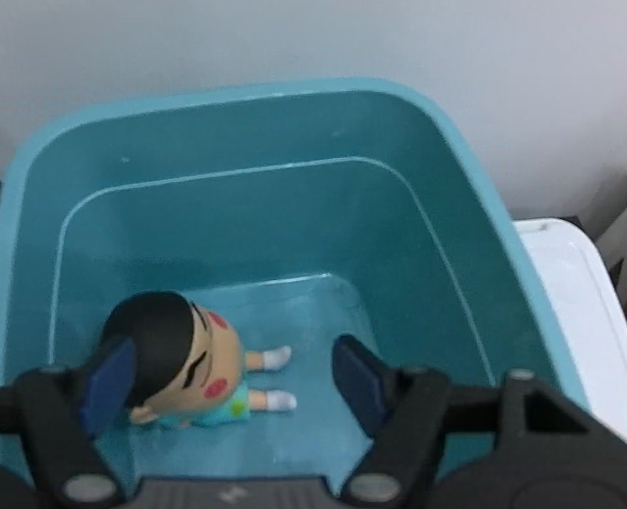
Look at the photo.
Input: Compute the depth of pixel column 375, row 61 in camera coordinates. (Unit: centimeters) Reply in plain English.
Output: Around 31.8 centimeters.
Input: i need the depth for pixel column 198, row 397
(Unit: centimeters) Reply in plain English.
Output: Approximately 23.6 centimeters.
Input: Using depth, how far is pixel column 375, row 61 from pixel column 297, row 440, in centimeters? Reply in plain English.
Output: I'd say 25.7 centimeters.
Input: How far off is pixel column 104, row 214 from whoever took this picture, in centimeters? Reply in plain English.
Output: It's roughly 25.2 centimeters from the lens.
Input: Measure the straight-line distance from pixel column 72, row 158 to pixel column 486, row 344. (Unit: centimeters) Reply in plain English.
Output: My estimate is 21.6 centimeters.
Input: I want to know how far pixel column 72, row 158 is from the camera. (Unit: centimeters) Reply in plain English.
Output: Maybe 21.5 centimeters.
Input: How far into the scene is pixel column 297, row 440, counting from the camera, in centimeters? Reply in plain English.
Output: I'd estimate 28.5 centimeters.
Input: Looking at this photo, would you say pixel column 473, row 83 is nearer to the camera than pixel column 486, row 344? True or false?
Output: false
